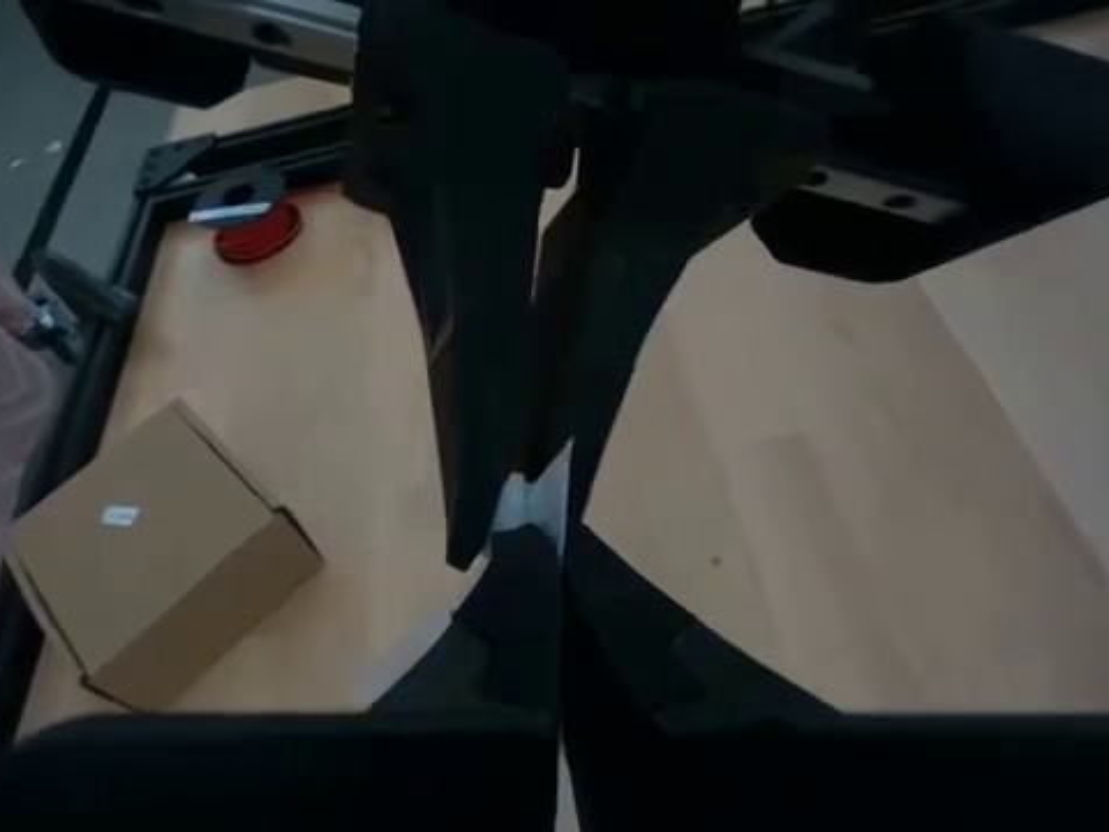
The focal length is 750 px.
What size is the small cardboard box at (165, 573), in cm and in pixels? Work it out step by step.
Actual size ≈ 11.0 cm
Edges: (77, 476), (230, 646)
Size in the image = sqrt((230 - 77)^2 + (646 - 476)^2) = 229 px
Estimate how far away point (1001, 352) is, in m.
0.355
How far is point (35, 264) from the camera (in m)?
0.499
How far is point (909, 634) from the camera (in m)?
0.288
